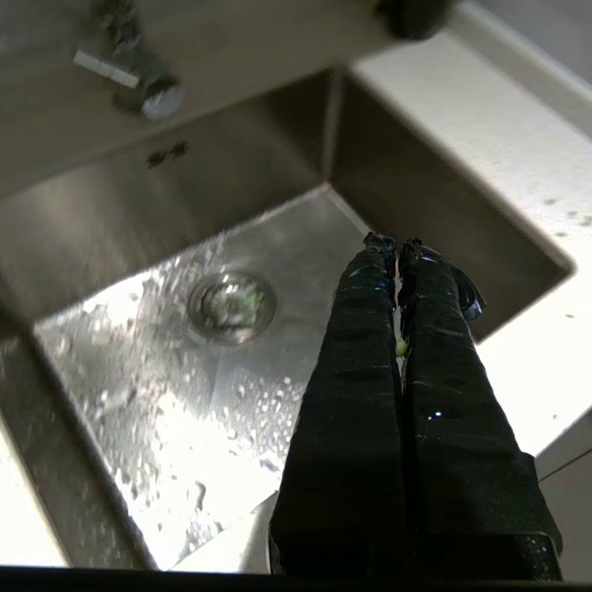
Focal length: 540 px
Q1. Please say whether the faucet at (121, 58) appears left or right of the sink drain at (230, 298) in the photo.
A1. left

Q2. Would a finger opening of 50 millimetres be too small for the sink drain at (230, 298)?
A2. Yes

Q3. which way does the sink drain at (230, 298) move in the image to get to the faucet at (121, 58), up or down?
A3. up

